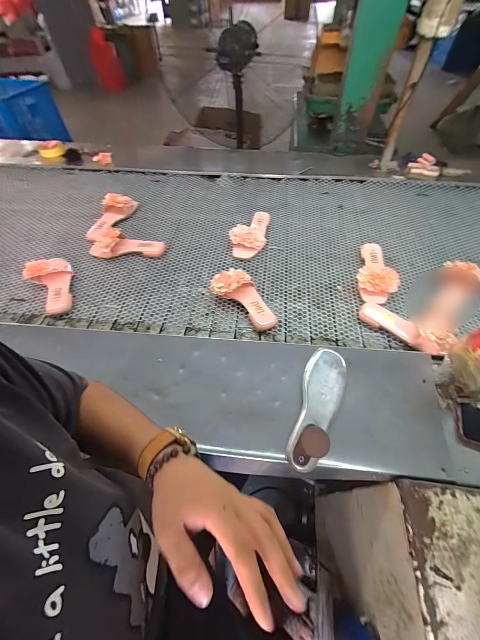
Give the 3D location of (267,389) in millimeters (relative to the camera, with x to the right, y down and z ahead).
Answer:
(61, 148, 560)

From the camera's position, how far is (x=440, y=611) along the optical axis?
1.192 ft

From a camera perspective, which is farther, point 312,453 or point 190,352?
point 190,352

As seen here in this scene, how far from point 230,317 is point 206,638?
1.959 ft

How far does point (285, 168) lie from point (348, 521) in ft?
4.064

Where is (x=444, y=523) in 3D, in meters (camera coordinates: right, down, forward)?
(0.333, 0.330, 0.418)

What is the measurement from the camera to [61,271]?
79.1cm

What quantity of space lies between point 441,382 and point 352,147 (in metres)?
1.122

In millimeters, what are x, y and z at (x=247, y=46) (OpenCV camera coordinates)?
(36, -1214, 1161)

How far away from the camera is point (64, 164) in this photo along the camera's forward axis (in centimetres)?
123.6

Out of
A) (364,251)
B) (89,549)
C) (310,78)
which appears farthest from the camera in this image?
(310,78)

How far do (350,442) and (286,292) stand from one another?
0.433 meters

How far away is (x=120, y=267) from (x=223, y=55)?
109.0 centimetres

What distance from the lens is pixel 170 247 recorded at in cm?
88.6

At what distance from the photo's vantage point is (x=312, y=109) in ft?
4.212

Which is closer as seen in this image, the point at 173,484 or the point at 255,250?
the point at 173,484

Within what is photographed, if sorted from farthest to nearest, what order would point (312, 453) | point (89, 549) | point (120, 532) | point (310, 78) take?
point (310, 78)
point (312, 453)
point (120, 532)
point (89, 549)

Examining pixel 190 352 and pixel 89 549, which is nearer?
pixel 89 549

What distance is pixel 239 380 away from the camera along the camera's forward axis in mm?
573

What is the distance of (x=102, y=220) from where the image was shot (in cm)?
96.4

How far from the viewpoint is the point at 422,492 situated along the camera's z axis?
444 mm

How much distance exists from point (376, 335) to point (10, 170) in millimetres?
1697

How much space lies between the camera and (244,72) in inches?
44.59
